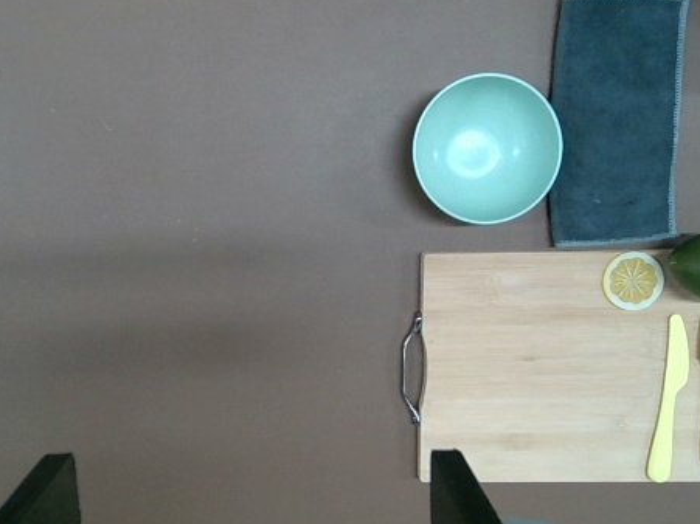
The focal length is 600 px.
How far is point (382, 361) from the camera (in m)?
0.608
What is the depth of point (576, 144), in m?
0.578
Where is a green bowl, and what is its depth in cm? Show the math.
Position in the image: (486, 143)
Endpoints: (488, 73), (488, 224)
Size in pixels = 224 - 73 = 151 px
Actual size: about 13.5 cm
Depth = focal length * actual size / size in pixels = 600 * 13.5 / 151 = 53.6 cm
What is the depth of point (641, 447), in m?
0.603
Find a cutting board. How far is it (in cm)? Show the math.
Position in the image: (545, 375)
Endpoints: (587, 251), (587, 481)
Size in pixels = 481 - 251 = 230 px
Actual size: about 23.6 cm
Depth = focal length * actual size / size in pixels = 600 * 23.6 / 230 = 61.6 cm
